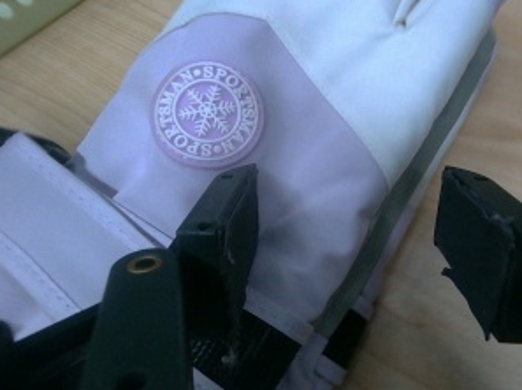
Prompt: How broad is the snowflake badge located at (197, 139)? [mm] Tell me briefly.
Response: The real width of the snowflake badge located at (197, 139) is roughly 27 millimeters.

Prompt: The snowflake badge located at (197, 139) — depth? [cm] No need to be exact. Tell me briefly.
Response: The snowflake badge located at (197, 139) appears at a camera distance of 9 centimeters.

